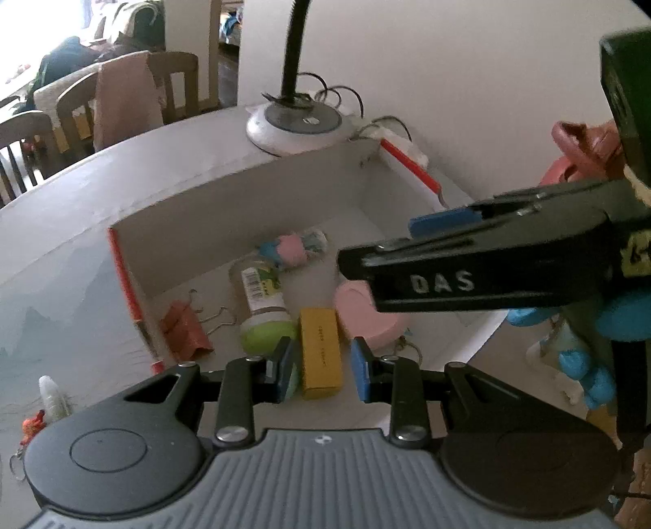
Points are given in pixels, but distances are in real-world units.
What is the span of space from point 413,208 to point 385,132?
0.612ft

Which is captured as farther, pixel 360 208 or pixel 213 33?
pixel 213 33

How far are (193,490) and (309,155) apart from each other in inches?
10.00

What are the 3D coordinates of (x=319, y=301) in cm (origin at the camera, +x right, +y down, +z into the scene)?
(-0.5, 2.6, 28.7)

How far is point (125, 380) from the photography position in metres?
0.21

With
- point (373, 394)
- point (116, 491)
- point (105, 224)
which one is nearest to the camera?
point (116, 491)

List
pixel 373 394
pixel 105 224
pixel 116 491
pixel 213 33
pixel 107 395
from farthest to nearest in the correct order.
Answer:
pixel 213 33, pixel 105 224, pixel 107 395, pixel 373 394, pixel 116 491

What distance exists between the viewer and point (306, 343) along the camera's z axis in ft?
0.77

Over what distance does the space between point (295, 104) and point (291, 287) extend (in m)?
0.32

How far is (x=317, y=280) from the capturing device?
298mm

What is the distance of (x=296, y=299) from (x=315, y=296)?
0.75 inches

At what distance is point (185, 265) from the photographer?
0.26 metres

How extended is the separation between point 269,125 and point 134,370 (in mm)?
378

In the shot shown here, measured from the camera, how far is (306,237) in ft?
1.00

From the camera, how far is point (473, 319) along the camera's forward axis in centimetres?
29.1

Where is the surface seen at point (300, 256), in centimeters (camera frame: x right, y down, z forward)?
(-2.2, -1.7, 28.6)

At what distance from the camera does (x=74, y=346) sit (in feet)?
0.70

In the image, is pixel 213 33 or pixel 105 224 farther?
pixel 213 33

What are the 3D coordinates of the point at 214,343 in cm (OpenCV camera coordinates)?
(-9.5, 6.0, 24.5)

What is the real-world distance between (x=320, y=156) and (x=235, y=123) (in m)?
0.28

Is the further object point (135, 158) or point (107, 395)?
point (135, 158)

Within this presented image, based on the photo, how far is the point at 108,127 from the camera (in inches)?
24.74

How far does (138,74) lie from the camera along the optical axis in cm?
58.4
